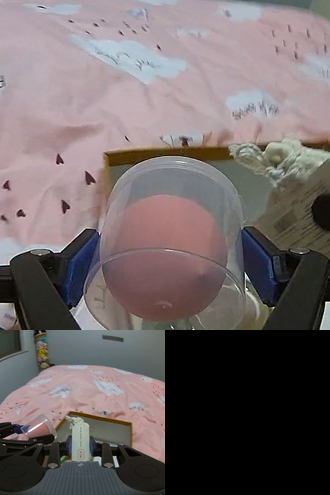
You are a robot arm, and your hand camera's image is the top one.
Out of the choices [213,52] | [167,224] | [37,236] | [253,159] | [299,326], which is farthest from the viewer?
[213,52]

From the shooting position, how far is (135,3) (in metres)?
1.041

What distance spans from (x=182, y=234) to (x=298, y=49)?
3.085 feet

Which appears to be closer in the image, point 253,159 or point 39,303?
point 39,303

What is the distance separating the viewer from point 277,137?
0.545 metres

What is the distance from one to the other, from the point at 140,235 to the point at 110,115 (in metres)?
0.411

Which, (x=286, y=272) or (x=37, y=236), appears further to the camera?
(x=37, y=236)

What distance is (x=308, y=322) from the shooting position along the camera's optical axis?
66 millimetres

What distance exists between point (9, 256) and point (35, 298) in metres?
0.221

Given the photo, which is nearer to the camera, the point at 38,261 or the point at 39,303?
the point at 39,303

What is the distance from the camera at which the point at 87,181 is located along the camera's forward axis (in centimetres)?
35.2

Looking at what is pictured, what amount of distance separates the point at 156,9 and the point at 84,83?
0.604 metres

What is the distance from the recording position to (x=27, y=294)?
78mm

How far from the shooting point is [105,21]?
0.839m

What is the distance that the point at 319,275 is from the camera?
0.088 metres

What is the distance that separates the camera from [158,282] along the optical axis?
109mm

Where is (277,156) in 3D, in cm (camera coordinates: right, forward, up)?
(5.5, 17.7, 0.4)

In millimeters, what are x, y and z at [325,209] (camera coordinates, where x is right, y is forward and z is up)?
(70, 150, -20)

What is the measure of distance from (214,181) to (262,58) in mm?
792

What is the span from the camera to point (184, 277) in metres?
0.109

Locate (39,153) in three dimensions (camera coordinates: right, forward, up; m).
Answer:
(-0.158, 0.444, 0.014)

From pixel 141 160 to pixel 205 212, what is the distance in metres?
0.175

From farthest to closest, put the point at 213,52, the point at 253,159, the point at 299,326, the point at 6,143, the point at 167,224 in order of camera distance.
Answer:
the point at 213,52, the point at 6,143, the point at 253,159, the point at 167,224, the point at 299,326
